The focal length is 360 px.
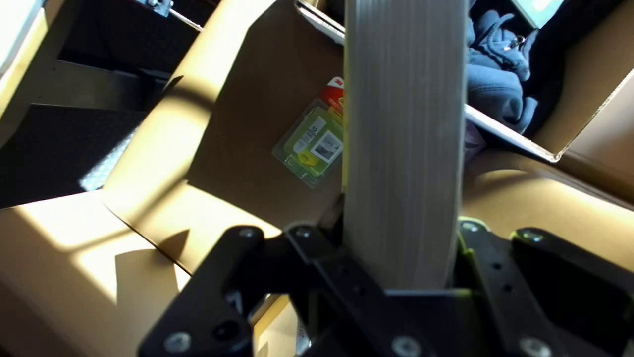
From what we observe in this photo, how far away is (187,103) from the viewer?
67.5cm

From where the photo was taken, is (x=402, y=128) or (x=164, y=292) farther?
(x=164, y=292)

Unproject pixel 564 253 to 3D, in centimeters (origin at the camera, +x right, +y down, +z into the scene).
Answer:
(7.8, 2.4, 11.5)

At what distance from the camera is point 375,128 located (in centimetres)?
11.9

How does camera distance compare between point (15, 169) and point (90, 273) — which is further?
point (15, 169)

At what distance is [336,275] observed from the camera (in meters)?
0.094

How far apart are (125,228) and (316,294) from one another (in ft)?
2.485

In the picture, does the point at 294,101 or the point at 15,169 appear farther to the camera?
the point at 15,169

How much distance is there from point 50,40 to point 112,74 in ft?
0.603

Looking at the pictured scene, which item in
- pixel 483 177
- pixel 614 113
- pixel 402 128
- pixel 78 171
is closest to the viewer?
pixel 402 128

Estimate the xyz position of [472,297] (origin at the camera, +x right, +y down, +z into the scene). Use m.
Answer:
(0.041, 0.031, 0.097)

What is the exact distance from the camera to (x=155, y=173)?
2.312 feet

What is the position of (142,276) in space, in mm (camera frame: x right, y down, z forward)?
(-325, 179, 669)

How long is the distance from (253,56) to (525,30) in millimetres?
421

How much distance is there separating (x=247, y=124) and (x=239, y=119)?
18 millimetres

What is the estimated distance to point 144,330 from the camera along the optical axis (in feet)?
1.923

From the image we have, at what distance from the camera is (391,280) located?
0.126 m

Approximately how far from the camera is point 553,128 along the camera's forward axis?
0.414 meters

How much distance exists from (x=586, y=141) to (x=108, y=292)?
0.698 m

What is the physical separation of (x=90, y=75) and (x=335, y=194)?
435mm

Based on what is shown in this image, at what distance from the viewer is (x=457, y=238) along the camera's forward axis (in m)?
0.122

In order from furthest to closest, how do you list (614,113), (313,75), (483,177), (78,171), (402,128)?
1. (78,171)
2. (313,75)
3. (483,177)
4. (614,113)
5. (402,128)

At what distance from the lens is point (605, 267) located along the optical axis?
0.349 feet
